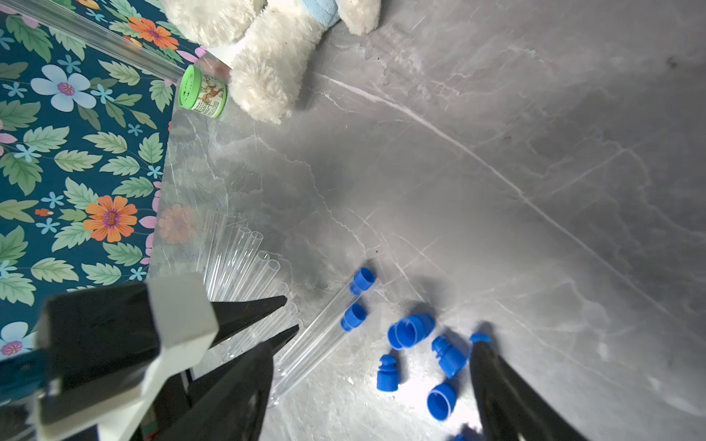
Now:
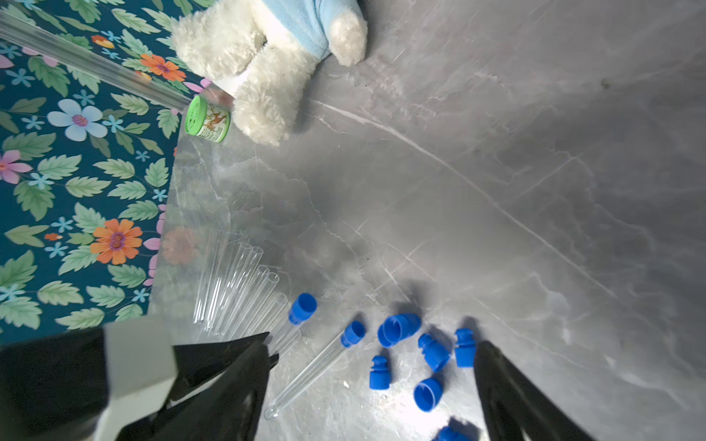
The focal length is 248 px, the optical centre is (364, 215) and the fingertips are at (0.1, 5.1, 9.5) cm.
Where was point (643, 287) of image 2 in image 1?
[701, 304]
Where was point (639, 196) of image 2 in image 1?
[703, 199]
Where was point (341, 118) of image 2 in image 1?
[349, 95]
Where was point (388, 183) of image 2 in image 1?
[401, 170]
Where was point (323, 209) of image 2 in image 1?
[327, 195]
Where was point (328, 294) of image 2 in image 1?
[333, 286]
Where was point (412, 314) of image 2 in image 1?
[425, 315]
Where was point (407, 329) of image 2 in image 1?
[421, 332]
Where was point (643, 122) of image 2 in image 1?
out of view
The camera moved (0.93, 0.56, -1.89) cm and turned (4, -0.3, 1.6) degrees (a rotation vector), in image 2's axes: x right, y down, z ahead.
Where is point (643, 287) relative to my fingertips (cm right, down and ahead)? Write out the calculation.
Same point in image 1: (701, 304)
Lens distortion: small
Corrected for the turn = (701, 304) rotated by (-4, 0.3, -1.6) degrees = (717, 315)
Shift in x = 717 - 643 = 74 px
Pixels from centre = 717 - 364 = 353 px
Depth = (focal length × move right - pixels from centre × move ahead) / shift = (248 × 0.93 - 353 × (-1.89)) / 74 = (230.64 - (-667.17)) / 74 = 897.81 / 74 = 12.1 cm
Right of the camera = (x - centre x) × depth / focal length = (643 - 364) × 12.1 / 248 = 13.6 cm
Down from the camera = (y - centre y) × depth / focal length = (287 - 215) × 12.1 / 248 = 3.5 cm
From the fingertips = (right, down, depth) - fingertips = (13.6, 3.5, 12.1) - (0.1, 5.1, 9.5) = (13.5, -1.6, 2.6) cm
Between the fingers? no
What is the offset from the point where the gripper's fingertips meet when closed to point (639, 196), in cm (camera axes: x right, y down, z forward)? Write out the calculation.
Same point in image 1: (703, 199)
Lens distortion: small
Corrected for the turn = (703, 199) rotated by (-4, 0.3, -1.6) degrees = (705, 207)
Shift in x = 705 - 639 = 66 px
Pixels from centre = 705 - 364 = 341 px
Depth = (focal length × move right - pixels from centre × move ahead) / shift = (248 × 0.93 - 341 × (-1.89)) / 66 = (230.64 - (-644.49)) / 66 = 875.13 / 66 = 13.3 cm
Right of the camera = (x - centre x) × depth / focal length = (639 - 364) × 13.3 / 248 = 14.7 cm
Down from the camera = (y - centre y) × depth / focal length = (196 - 215) × 13.3 / 248 = -1.0 cm
From the fingertips = (right, down, depth) - fingertips = (14.7, -1.0, 13.3) - (0.1, 5.1, 9.5) = (14.6, -6.1, 3.8) cm
Between the fingers? no
